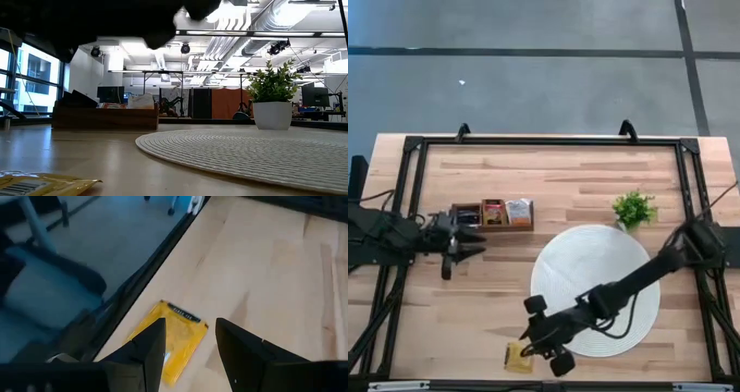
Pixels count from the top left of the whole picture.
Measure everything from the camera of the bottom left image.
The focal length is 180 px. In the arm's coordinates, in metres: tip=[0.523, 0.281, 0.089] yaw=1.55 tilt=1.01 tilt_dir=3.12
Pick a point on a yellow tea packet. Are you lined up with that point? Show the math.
Yellow tea packet: at (173, 338)
Going straight down, the gripper lands at: (188, 361)
Offset right in the picture ≈ -0.014 m
Offset up in the picture ≈ 0.022 m
Picture right, in the arm's axes = (cos(yaw), sin(yaw)) = (cos(1.55), sin(1.55)) = (0.021, 1.000)
Picture up, in the arm's axes = (-sin(yaw), cos(yaw)) = (-1.000, 0.021)
Move = offset right × picture right + offset up × picture up = -0.014 × (0.021, 1.000) + 0.022 × (-1.000, 0.021) = (-0.022, -0.014) m
Goal = tip + move = (0.523, 0.281) + (-0.022, -0.014) = (0.501, 0.267) m
Distance to move = √((-0.022)² + (-0.014)²) = 0.026 m
Lined up (within 0.02 m)? 0.026 ≥ 0.02, so no
